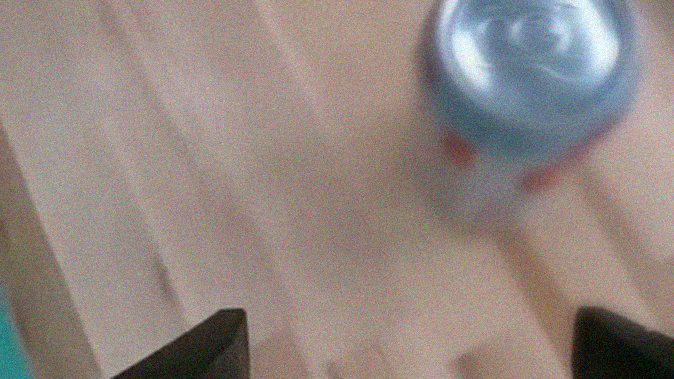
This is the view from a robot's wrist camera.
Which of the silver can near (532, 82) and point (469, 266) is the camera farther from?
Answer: point (469, 266)
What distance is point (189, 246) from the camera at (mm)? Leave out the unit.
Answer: 306
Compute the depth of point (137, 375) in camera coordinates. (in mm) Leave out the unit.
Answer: 80
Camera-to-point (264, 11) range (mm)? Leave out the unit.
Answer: 333
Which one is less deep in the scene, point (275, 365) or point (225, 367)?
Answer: point (225, 367)
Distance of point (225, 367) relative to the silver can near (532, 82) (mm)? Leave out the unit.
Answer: 127
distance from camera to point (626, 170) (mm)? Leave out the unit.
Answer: 298
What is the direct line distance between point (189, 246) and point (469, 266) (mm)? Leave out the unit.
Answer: 125
